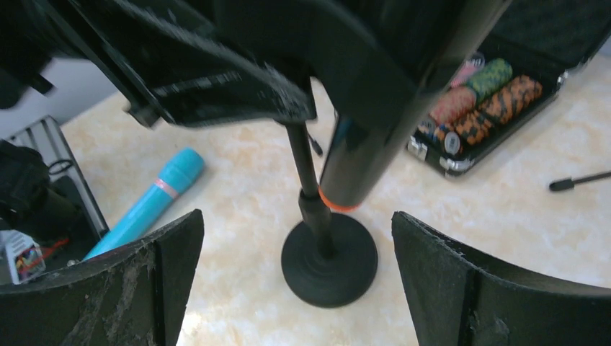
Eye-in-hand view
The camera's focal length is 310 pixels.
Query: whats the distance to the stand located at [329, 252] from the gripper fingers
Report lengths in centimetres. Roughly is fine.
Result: ~20 centimeters
